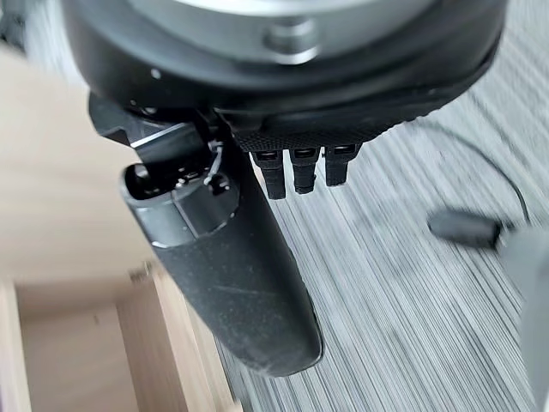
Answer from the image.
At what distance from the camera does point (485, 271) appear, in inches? 18.7 in
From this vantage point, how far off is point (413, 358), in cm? 51.9 cm
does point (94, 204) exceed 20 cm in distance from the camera Yes
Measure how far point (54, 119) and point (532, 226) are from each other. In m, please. 0.719 m
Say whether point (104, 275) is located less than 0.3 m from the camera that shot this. No
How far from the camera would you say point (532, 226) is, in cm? 44.4 cm
